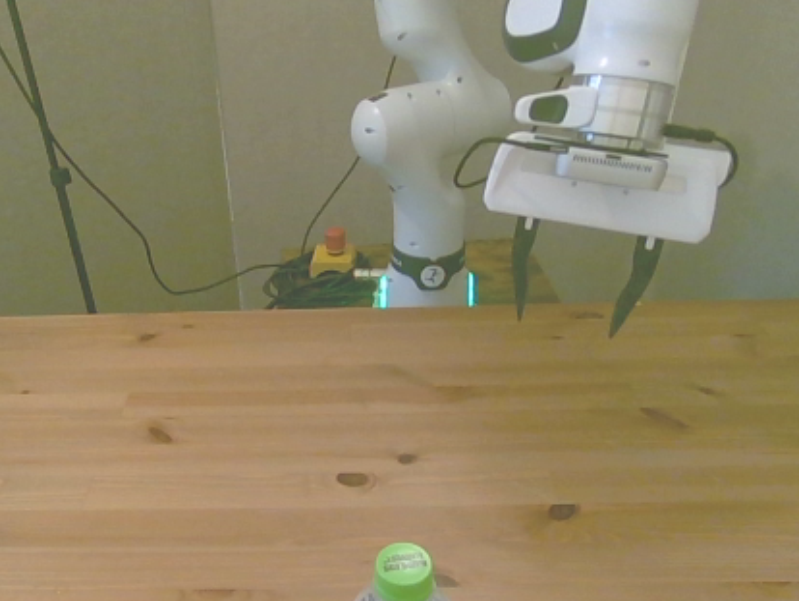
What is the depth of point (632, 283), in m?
0.682
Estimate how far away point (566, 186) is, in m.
0.671
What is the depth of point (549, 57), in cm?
67.6
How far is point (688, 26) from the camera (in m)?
0.613
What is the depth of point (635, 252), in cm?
67.5
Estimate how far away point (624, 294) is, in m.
0.686
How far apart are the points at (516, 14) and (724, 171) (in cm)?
23.6
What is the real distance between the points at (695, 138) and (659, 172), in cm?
4.1
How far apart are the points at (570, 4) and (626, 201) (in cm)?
17.4
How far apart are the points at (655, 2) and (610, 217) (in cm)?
17.1
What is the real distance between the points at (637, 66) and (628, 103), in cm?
2.9
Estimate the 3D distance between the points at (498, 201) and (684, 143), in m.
0.161
